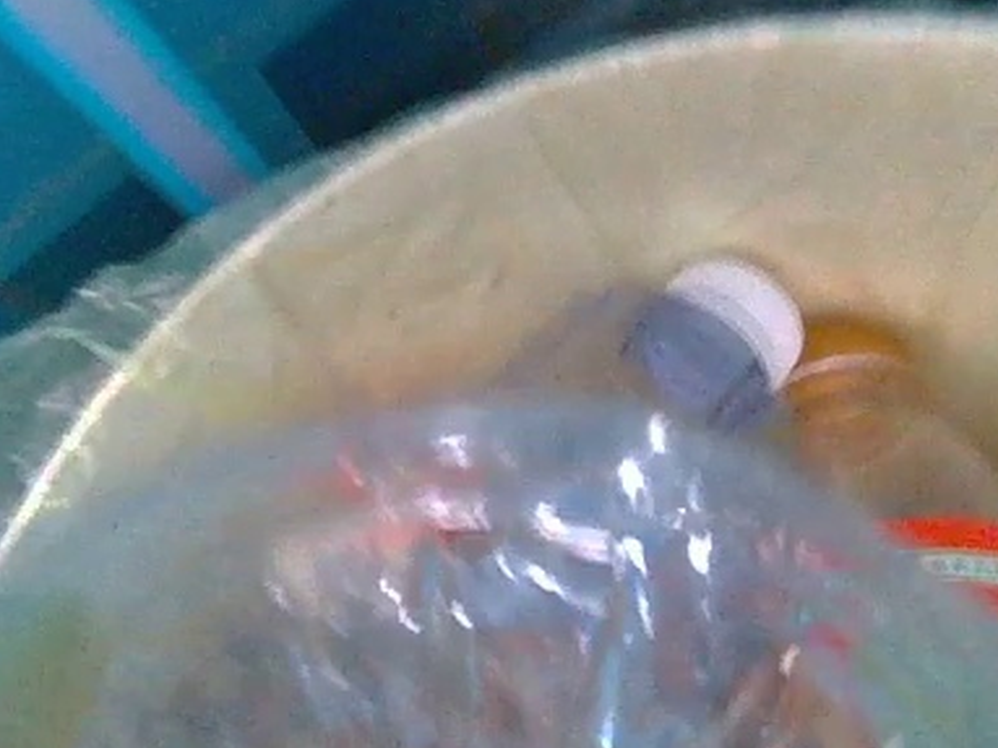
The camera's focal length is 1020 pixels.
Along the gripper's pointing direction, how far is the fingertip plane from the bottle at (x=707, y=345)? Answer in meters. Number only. 0.120
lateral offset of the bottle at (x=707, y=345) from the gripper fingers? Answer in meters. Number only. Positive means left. -0.050
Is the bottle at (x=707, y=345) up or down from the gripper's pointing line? down
